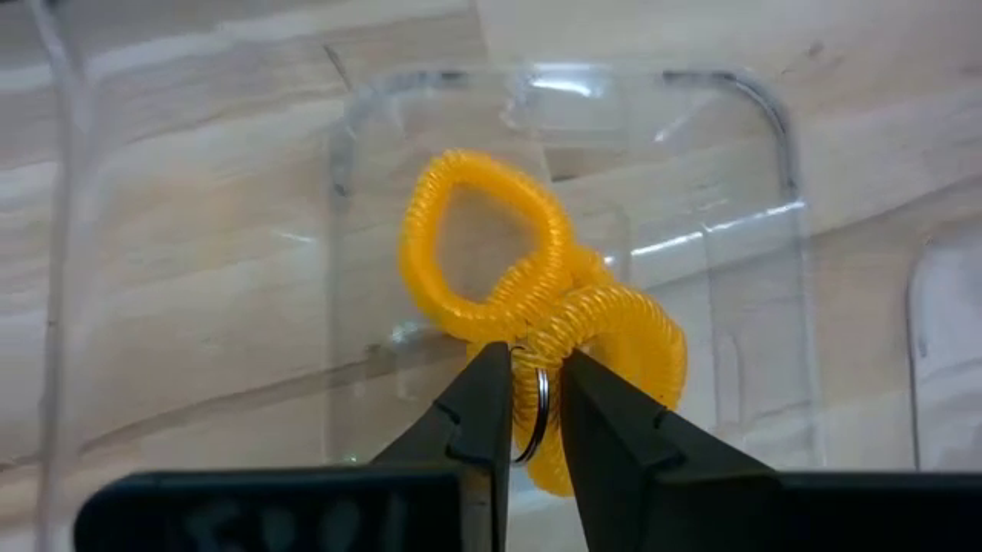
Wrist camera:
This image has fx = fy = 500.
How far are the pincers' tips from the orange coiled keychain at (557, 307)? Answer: Something like 1.4 cm.
